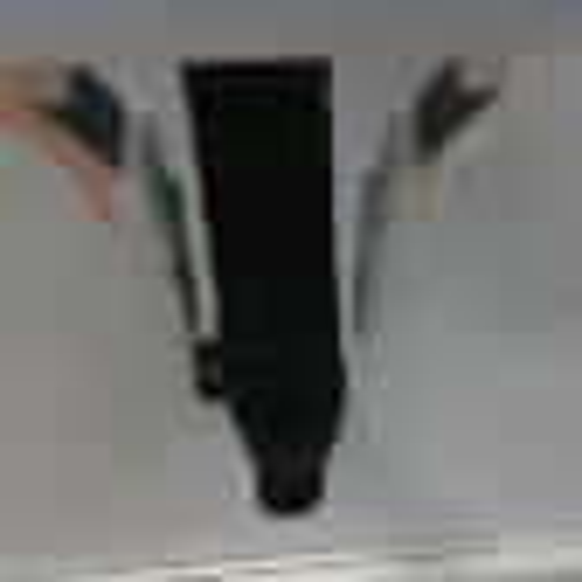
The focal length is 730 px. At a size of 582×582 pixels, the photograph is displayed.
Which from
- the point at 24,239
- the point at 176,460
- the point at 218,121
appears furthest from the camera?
the point at 176,460

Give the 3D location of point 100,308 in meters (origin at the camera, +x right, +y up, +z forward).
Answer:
(-0.063, -0.005, 0.234)

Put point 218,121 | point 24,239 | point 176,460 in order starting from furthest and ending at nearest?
1. point 176,460
2. point 24,239
3. point 218,121

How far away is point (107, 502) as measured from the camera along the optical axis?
10.95 inches

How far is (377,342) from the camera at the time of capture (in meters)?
0.249

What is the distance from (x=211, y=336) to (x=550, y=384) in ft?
0.403

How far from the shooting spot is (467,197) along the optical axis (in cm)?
22.3

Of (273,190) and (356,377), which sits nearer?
(273,190)

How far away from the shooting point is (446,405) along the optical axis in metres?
0.265

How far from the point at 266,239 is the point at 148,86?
0.074 meters

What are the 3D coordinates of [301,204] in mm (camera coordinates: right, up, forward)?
(1, 18, 151)

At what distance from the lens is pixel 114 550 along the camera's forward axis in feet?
0.956

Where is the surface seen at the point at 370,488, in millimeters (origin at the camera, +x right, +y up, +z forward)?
(28, -76, 283)

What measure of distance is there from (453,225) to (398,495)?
0.117m

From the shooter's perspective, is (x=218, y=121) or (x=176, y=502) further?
(x=176, y=502)

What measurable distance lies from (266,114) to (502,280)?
0.412 feet

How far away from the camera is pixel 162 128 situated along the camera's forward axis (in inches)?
8.14

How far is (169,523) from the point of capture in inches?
11.22

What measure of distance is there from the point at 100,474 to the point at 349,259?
0.410 ft

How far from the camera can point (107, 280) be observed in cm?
22.9

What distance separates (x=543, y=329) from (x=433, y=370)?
40 mm

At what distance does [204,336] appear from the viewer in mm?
237
